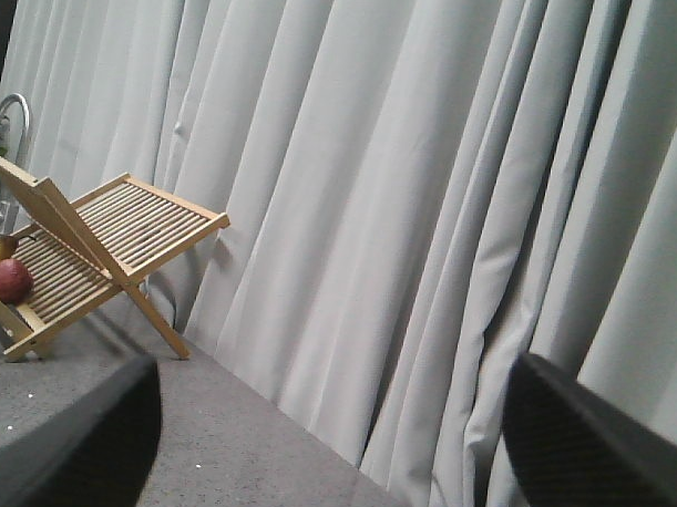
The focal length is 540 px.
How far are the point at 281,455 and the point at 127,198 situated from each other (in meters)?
0.718

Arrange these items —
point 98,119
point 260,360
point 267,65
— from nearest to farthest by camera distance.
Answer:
point 260,360 → point 267,65 → point 98,119

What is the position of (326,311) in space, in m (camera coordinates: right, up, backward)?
(-0.020, -0.096, -0.892)

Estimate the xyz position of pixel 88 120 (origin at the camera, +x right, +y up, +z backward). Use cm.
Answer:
(-75.2, 40.1, -164.1)

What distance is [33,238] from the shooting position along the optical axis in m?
1.140

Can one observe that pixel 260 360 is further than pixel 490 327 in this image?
Yes

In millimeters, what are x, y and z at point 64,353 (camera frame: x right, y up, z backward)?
(-438, -160, -881)

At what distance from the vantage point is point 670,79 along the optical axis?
587 mm

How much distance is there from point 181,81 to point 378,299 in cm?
80.9

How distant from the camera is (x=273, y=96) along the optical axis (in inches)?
38.61

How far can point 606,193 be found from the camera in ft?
1.930

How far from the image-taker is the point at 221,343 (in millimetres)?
1021

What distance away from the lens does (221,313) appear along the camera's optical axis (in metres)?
1.036

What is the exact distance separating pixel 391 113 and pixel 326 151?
0.132 m

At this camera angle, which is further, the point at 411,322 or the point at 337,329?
the point at 337,329

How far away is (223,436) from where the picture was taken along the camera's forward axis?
758 millimetres

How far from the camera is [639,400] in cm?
56.4

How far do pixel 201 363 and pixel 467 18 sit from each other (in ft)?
2.350

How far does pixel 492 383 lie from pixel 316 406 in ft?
1.060

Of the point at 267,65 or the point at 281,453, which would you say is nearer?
the point at 281,453

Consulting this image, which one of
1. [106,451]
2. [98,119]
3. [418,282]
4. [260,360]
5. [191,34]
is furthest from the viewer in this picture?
[98,119]

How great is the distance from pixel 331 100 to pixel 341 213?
0.609 feet

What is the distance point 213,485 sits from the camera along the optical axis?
2.117 ft
